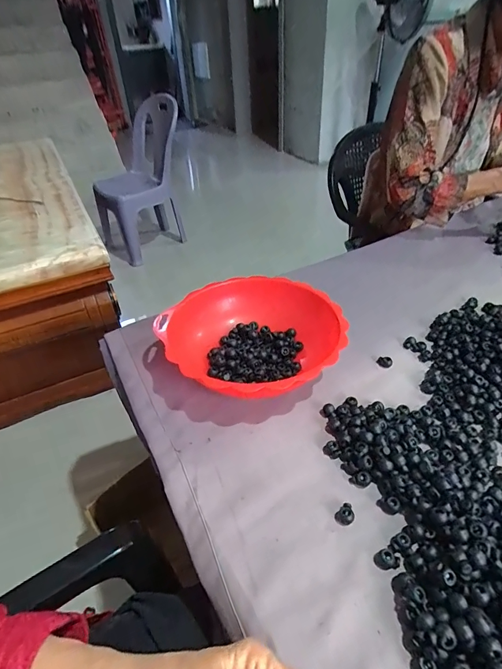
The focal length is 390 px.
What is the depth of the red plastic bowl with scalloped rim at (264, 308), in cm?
54.4
